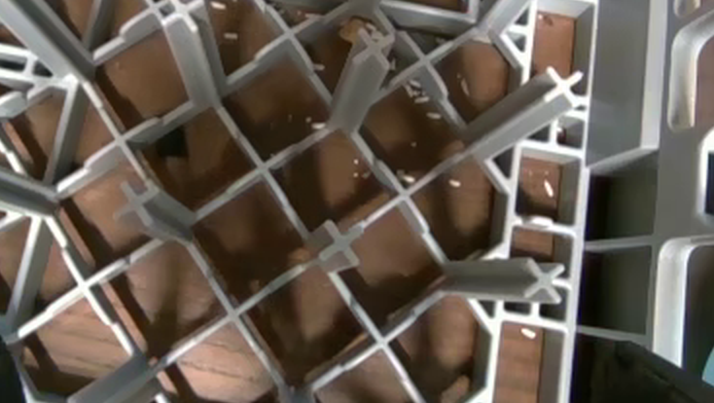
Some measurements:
**How far is point (362,197) from where the picture was taken (centimetres)? A rough figure will do. Say it as you would aloud.**
Twenty-six centimetres

**Let me know the depth of point (347,102). Measure in centimetres. A rough figure will do. Say it as you would aloud.**
Twenty centimetres

**what is distance of point (440,256) to the camera
Measure in centimetres. A rough figure will do. Say it as you would aloud.**
Twenty-five centimetres

**What's the camera's distance to point (193,374) (centimetres)? A rough figure will do. Say it as you would aloud.**
Twenty-four centimetres

